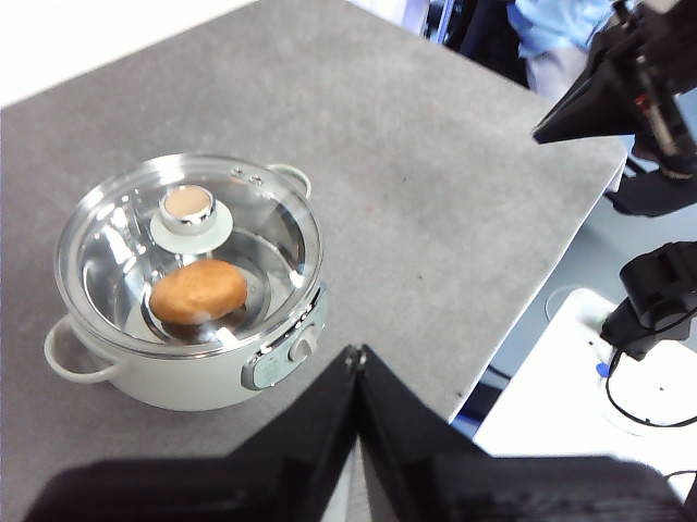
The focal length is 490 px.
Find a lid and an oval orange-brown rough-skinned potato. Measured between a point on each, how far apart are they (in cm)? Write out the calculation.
Lid: at (185, 209), depth ≈ 41.8 cm
Oval orange-brown rough-skinned potato: at (207, 288), depth ≈ 48.6 cm
Difference in the image plane ≈ 7.1 cm
Depth difference = 48.6 - 41.8 = 6.8 cm
Total distance = √(difference in the image plane² + depth difference²) = √(7.1² + 6.8²) = 9.8 cm
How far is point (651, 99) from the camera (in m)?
0.318
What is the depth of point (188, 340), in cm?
51.2
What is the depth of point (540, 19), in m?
1.423
